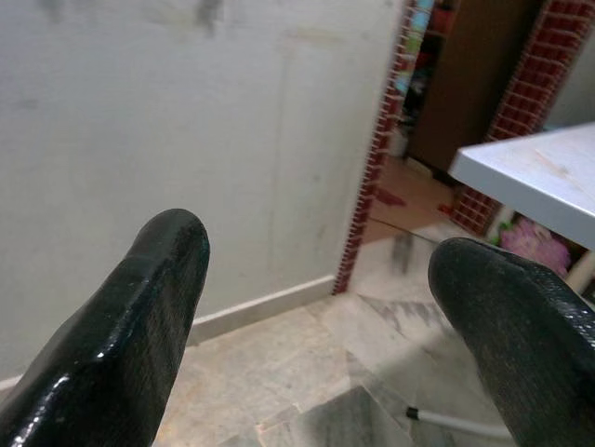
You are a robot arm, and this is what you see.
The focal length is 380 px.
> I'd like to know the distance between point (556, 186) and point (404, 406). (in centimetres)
It's about 74.4 centimetres.
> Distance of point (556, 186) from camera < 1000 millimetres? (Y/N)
Y.
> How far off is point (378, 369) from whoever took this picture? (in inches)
Close to 44.4 inches.
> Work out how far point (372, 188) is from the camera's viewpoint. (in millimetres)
Estimated at 1160 millimetres.
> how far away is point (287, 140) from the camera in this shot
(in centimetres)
I'd estimate 93.0 centimetres.
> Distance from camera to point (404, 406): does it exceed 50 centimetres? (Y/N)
Y.
